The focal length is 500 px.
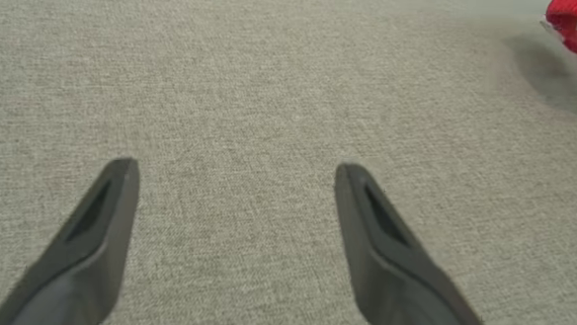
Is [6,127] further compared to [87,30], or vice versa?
[87,30]

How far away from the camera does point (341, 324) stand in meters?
0.151

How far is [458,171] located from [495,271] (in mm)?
50

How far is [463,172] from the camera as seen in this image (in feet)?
0.729

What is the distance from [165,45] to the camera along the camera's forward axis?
0.227 metres

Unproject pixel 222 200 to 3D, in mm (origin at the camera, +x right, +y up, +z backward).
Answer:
(-23, -13, -169)

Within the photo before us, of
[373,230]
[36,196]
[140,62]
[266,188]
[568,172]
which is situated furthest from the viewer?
[568,172]

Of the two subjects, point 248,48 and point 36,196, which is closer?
point 36,196

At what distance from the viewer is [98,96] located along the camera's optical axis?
188 millimetres

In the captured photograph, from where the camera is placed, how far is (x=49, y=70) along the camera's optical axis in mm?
190

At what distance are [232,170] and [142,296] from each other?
0.198 feet

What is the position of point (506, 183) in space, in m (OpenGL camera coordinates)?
(0.092, -0.009, -0.225)

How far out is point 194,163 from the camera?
17.7cm

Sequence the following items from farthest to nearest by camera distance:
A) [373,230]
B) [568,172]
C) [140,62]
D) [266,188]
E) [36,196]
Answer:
[568,172] → [140,62] → [266,188] → [36,196] → [373,230]

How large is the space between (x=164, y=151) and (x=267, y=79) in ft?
0.238

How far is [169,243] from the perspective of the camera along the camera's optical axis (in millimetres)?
151

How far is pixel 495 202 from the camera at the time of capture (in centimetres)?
21.4

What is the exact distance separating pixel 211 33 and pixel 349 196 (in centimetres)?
16.8

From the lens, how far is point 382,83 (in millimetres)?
257

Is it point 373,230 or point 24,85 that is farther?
point 24,85

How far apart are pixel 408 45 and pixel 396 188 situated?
0.130 meters

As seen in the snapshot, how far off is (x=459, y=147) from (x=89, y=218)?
187mm

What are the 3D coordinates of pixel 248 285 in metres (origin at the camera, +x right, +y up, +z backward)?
(-0.012, -0.037, -0.150)
